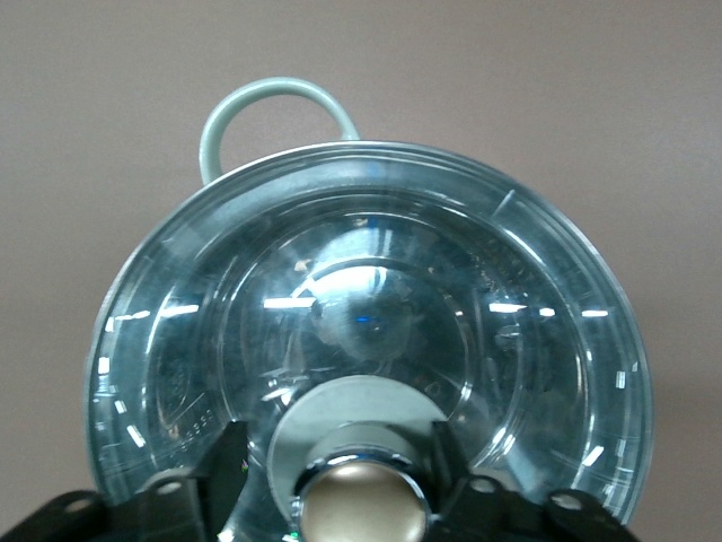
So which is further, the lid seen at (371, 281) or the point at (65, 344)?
The point at (65, 344), by depth.
